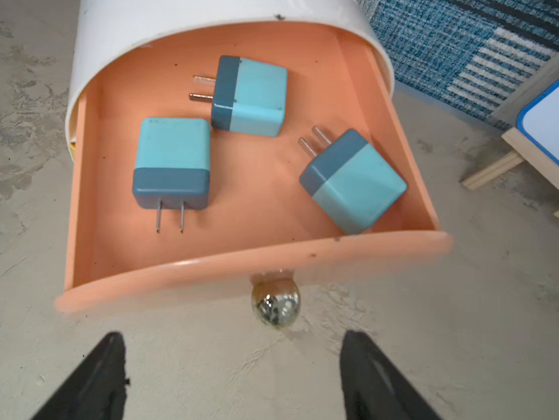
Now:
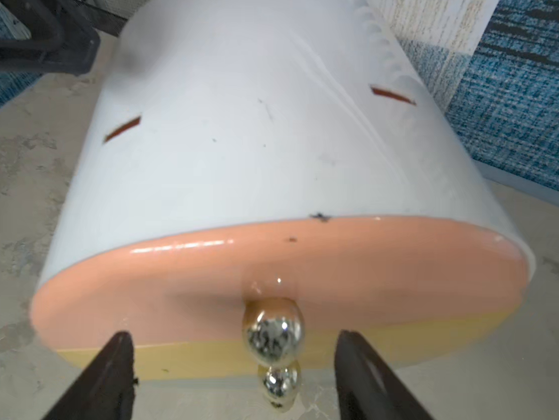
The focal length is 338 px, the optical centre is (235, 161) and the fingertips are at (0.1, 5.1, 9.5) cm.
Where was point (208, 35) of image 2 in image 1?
out of view
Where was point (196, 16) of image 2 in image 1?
out of view
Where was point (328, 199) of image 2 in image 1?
[282, 4]
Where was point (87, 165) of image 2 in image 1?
[101, 4]
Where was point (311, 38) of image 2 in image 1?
out of view
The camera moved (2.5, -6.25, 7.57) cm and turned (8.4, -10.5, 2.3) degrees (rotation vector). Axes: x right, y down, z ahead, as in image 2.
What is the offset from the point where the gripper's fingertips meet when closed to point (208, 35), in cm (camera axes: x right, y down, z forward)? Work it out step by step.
Same point in image 1: out of view, so can't triangulate
Estimated depth ~ 16.2 cm
Right of the camera ~ -1.3 cm
Down from the camera ~ -5.6 cm
Offset = (right, down, depth) - fingertips = (-1.3, -5.6, 16.2) - (0.1, 5.1, 9.5) = (-1.4, -10.7, 6.7) cm
If I closed now, would that point be between the fingertips? no
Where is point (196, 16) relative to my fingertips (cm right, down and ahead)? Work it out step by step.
Same point in image 1: out of view, so can't triangulate
Estimated depth ~ 17.6 cm
Right of the camera ~ -2.1 cm
Down from the camera ~ -7.0 cm
Offset = (right, down, depth) - fingertips = (-2.1, -7.0, 17.6) - (0.1, 5.1, 9.5) = (-2.2, -12.1, 8.1) cm
If I closed now, would that point be between the fingertips? no
